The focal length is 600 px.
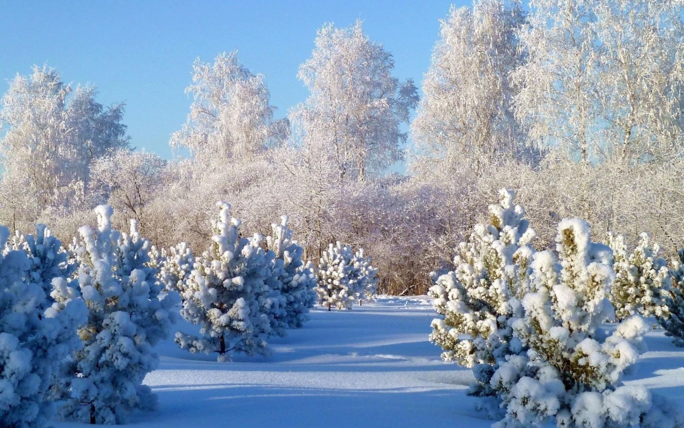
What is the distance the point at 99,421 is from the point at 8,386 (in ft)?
5.56

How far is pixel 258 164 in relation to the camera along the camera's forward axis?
27422 millimetres

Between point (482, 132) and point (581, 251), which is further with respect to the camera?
point (482, 132)

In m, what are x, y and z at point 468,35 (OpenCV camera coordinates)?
(5.19, -7.32, 24.58)

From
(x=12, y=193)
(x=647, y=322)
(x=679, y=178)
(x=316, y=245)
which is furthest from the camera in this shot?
(x=12, y=193)

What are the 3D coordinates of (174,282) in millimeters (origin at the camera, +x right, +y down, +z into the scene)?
(-4160, 1700, 14867)

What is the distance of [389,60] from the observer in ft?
89.6

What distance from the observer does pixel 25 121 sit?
103ft

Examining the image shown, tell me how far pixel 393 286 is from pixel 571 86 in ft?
34.0

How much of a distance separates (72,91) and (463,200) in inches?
972

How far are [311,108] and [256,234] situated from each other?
17.0 meters

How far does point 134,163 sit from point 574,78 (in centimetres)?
2182

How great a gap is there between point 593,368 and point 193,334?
8360mm

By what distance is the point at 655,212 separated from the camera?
54.0 feet

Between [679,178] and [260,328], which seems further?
[679,178]

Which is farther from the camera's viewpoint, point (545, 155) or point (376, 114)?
point (376, 114)

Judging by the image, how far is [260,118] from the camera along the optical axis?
2941cm

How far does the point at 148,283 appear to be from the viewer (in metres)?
5.74

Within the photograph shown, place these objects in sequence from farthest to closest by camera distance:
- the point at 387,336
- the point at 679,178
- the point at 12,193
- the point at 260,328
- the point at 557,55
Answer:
the point at 12,193 > the point at 557,55 > the point at 679,178 > the point at 387,336 > the point at 260,328

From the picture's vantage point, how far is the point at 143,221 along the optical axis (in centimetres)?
3045

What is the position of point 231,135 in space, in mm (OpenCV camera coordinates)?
(-5440, -3873, 29453)

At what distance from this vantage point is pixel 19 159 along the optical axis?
31281mm

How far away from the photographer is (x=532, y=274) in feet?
15.8
